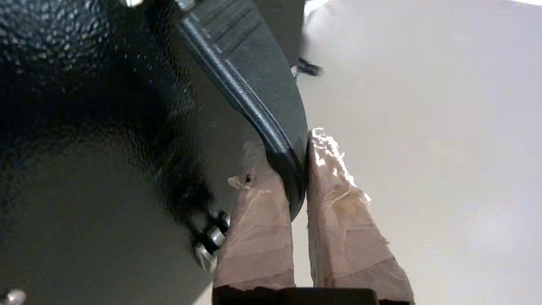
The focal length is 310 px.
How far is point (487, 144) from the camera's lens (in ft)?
1.25

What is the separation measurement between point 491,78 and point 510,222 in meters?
0.18

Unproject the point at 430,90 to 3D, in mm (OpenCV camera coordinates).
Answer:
(213, -84, 415)

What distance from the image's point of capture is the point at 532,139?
363mm

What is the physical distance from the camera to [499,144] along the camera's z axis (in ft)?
1.24

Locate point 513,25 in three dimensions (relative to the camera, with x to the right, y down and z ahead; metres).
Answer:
(0.294, -0.154, 0.376)

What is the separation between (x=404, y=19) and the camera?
0.43m

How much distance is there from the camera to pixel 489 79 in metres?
0.39

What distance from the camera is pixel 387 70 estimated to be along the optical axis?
44.2 cm

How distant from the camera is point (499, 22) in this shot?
38.3cm

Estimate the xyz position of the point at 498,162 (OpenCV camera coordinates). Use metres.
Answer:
(0.278, 0.012, 0.376)

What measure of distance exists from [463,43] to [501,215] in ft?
0.73

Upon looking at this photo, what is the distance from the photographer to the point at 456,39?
40.4cm

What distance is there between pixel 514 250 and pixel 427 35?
0.29 meters

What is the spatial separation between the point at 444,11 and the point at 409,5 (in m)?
0.05

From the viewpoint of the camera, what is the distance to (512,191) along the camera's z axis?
370 mm

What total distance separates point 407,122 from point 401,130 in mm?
13

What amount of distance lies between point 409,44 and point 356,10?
98 mm
